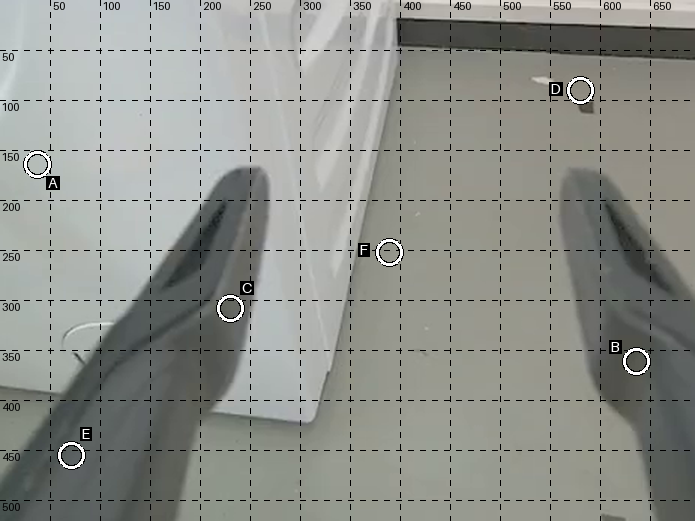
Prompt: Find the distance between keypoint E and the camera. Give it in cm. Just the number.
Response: 7.3

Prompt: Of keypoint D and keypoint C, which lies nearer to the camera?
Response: keypoint C

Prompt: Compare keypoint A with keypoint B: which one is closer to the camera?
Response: keypoint B

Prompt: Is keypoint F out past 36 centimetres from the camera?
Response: Yes.

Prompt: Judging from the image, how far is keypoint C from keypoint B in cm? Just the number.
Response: 4.9

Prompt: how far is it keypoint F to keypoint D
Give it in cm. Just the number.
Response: 31.4

